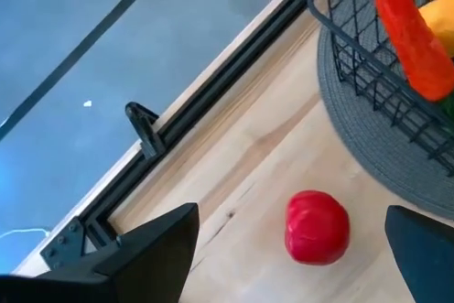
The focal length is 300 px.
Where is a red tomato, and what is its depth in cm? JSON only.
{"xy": [318, 227], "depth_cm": 26.0}
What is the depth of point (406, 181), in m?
0.308
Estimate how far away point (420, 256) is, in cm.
8.7
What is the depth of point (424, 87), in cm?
29.2
